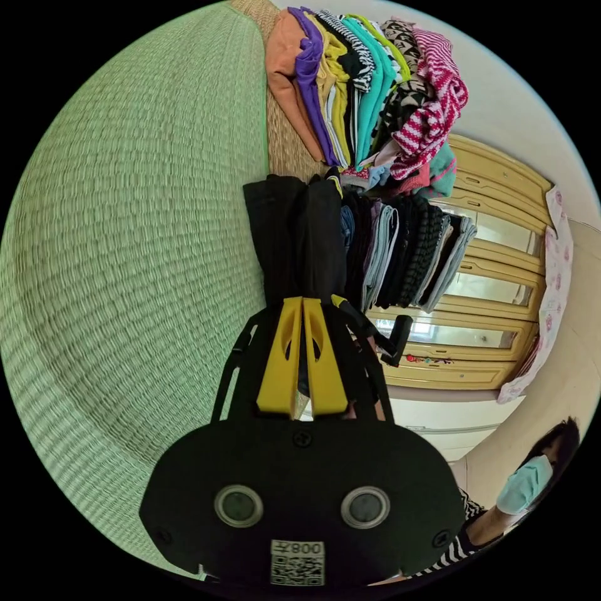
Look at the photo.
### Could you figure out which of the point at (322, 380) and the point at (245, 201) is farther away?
The point at (245, 201).

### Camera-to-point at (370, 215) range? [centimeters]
Approximately 51.7cm.

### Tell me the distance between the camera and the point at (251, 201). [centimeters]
Approximately 16.2cm.

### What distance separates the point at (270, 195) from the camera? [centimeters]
Approximately 16.6cm.

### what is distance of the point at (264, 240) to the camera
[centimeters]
Approximately 18.5cm.

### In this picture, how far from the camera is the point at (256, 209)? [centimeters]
Approximately 16.7cm.

